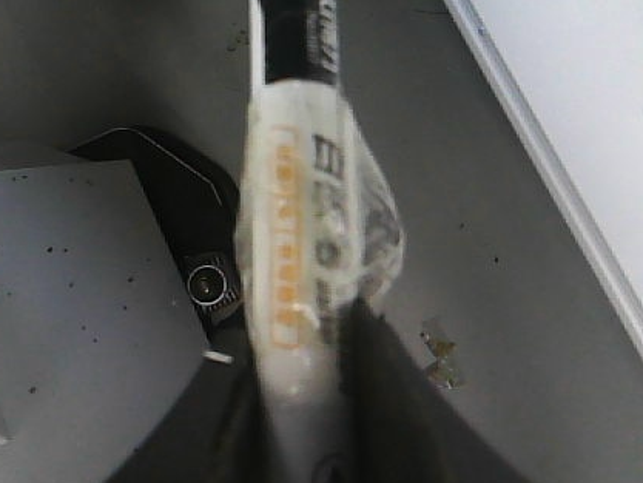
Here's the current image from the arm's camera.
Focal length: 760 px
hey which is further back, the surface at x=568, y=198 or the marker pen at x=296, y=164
The farther one is the surface at x=568, y=198.
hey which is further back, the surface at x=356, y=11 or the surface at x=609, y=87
The farther one is the surface at x=356, y=11.
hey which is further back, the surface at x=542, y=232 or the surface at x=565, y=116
The farther one is the surface at x=542, y=232.
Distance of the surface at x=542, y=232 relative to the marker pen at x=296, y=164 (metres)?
Best guess: 0.995 meters.
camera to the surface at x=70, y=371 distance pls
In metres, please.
Its depth is about 0.657 meters.
